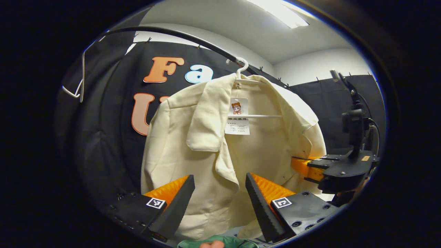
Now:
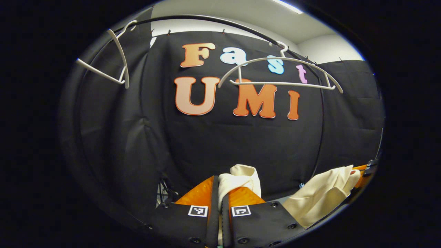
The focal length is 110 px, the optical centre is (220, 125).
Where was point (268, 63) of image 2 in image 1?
hidden
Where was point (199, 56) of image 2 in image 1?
[164, 72]
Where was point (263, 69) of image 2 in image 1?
hidden
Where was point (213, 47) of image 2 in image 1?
[182, 62]
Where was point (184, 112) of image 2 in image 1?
[138, 132]
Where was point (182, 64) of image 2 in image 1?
[145, 79]
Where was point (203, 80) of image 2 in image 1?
[161, 99]
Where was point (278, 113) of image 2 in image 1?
hidden
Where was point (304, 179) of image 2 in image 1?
hidden
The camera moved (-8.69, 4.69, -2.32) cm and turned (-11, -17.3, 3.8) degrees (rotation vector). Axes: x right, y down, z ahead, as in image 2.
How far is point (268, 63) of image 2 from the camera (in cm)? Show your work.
Match in image 1: hidden, so can't triangulate
Depth ≈ 70.1 cm
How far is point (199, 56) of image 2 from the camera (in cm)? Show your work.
Match in image 1: (164, 72)
Lens distortion: too large to triangulate
Depth ≈ 68.6 cm
